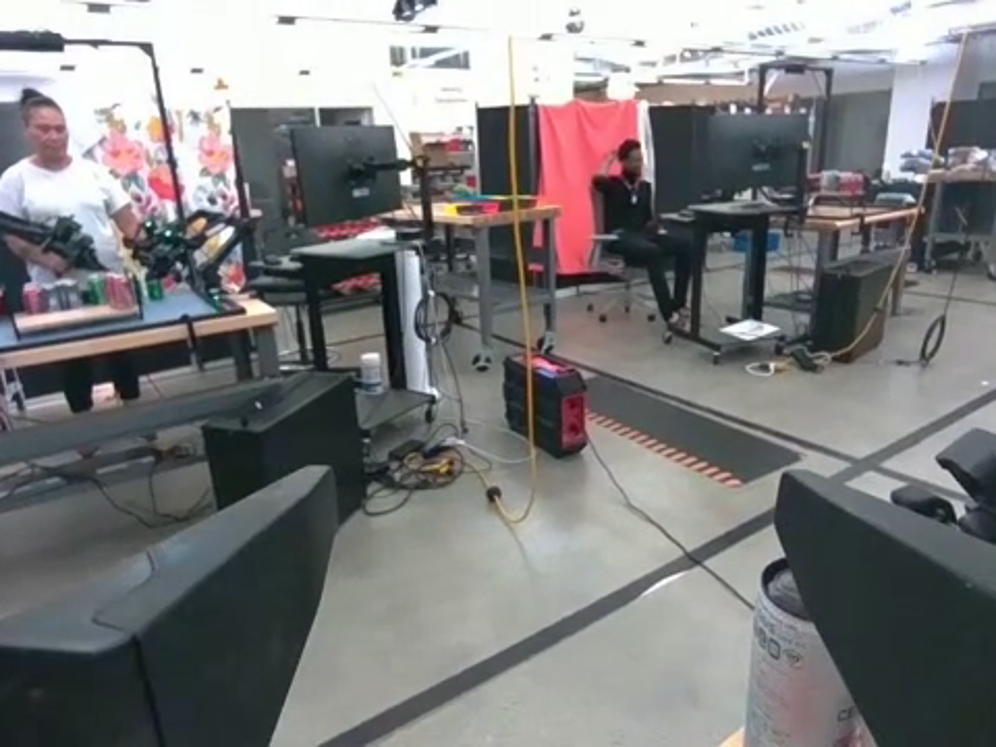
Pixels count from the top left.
<question>10 inches forward along the gripper axis — would that still leave it short of the white can at (797, 698)? True or false?</question>
<answer>False</answer>
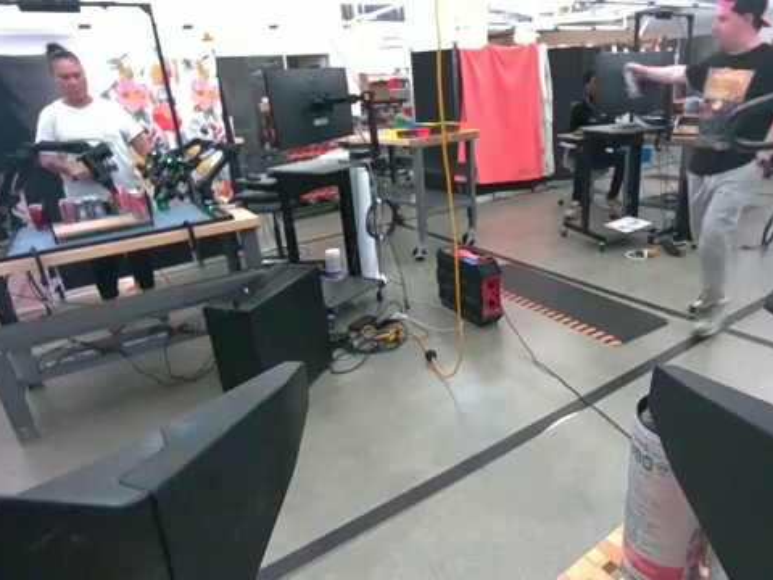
<question>4 inches forward along the gripper axis — would that still leave it short of the can at (665, 542)? True or false?</question>
<answer>True</answer>
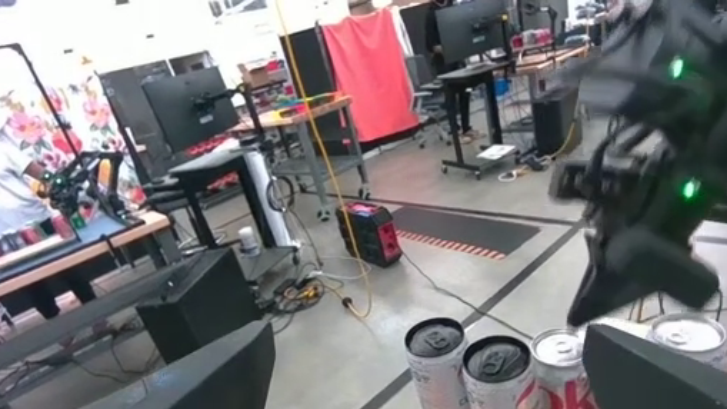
<question>5.9 inches forward along the gripper axis — would that still leave it short of the white can at (500, 373)? True or false?</question>
<answer>True</answer>
